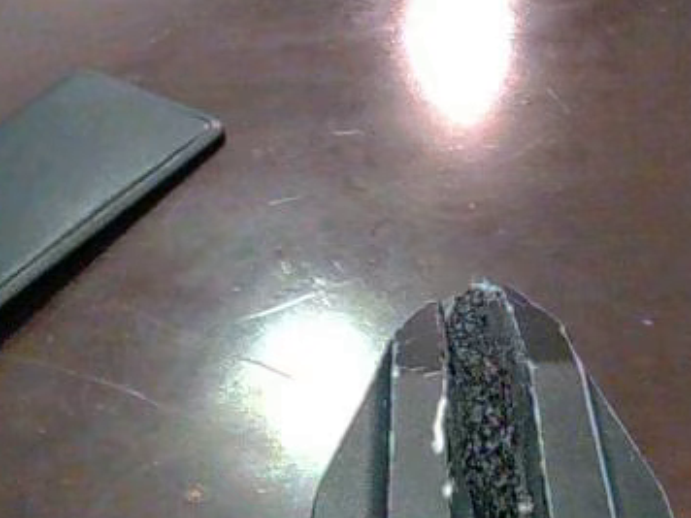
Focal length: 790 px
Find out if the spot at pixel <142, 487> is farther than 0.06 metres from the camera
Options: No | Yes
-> Yes
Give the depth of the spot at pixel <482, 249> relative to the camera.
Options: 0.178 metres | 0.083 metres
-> 0.178 metres
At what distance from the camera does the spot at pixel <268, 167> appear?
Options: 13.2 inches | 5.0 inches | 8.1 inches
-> 8.1 inches
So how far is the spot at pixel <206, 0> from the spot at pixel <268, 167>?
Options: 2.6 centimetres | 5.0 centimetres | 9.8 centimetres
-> 9.8 centimetres
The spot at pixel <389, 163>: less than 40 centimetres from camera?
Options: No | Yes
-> Yes
